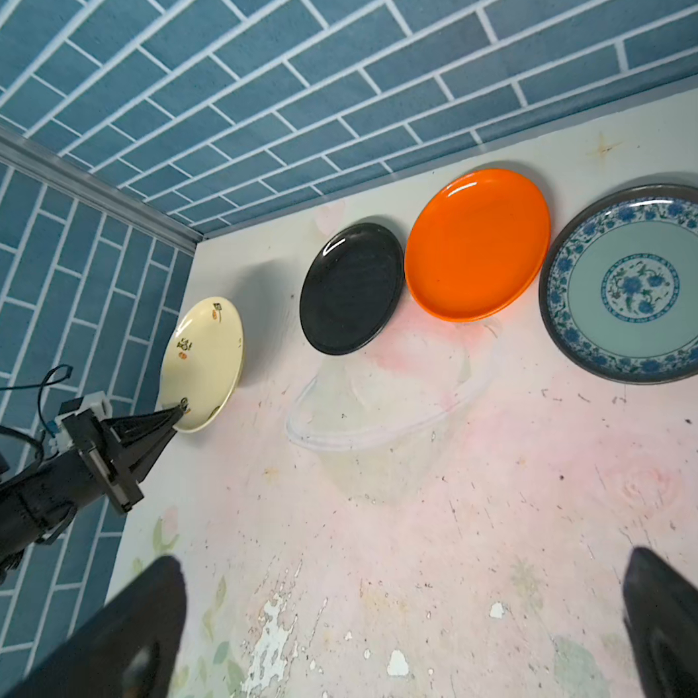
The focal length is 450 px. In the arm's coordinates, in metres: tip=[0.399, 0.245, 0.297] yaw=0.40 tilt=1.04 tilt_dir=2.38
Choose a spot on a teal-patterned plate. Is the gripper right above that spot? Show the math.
Teal-patterned plate: at (652, 280)
Where the gripper would land: (627, 552)
Gap right in the image ≈ 0.058 m
Gap up in the image ≈ 0.178 m
Image right, in the arm's axes = (cos(yaw), sin(yaw)) = (cos(0.40), sin(0.40)) = (0.921, 0.389)
Image up, in the arm's axes = (-sin(yaw), cos(yaw)) = (-0.389, 0.921)
Move = gap right × image right + gap up × image up = 0.058 × (0.921, 0.389) + 0.178 × (-0.389, 0.921) = (-0.016, 0.186) m
Goal = tip + move = (0.399, 0.245) + (-0.016, 0.186) = (0.383, 0.431) m
Distance to move = √((-0.016)² + 0.186²) = 0.187 m
Lined up (within 0.02 m)? 0.187 ≥ 0.02, so no
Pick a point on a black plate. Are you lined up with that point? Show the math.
Black plate: at (352, 286)
Where the gripper would land: (627, 552)
Gap right in the image ≈ -0.234 m
Gap up in the image ≈ 0.261 m
Image right, in the arm's axes = (cos(yaw), sin(yaw)) = (cos(0.40), sin(0.40)) = (0.921, 0.389)
Image up, in the arm's axes = (-sin(yaw), cos(yaw)) = (-0.389, 0.921)
Move = gap right × image right + gap up × image up = -0.234 × (0.921, 0.389) + 0.261 × (-0.389, 0.921) = (-0.317, 0.149) m
Goal = tip + move = (0.399, 0.245) + (-0.317, 0.149) = (0.082, 0.394) m
Distance to move = √((-0.317)² + 0.149²) = 0.350 m
Lined up (within 0.02 m)? 0.350 ≥ 0.02, so no
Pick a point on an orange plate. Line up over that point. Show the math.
Orange plate: at (480, 230)
Where the gripper would land: (627, 552)
Gap right in the image ≈ -0.074 m
Gap up in the image ≈ 0.270 m
Image right, in the arm's axes = (cos(yaw), sin(yaw)) = (cos(0.40), sin(0.40)) = (0.921, 0.389)
Image up, in the arm's axes = (-sin(yaw), cos(yaw)) = (-0.389, 0.921)
Move = gap right × image right + gap up × image up = -0.074 × (0.921, 0.389) + 0.270 × (-0.389, 0.921) = (-0.173, 0.220) m
Goal = tip + move = (0.399, 0.245) + (-0.173, 0.220) = (0.226, 0.465) m
Distance to move = √((-0.173)² + 0.220²) = 0.280 m
Lined up already (within 0.02 m)? 0.280 ≥ 0.02, so no
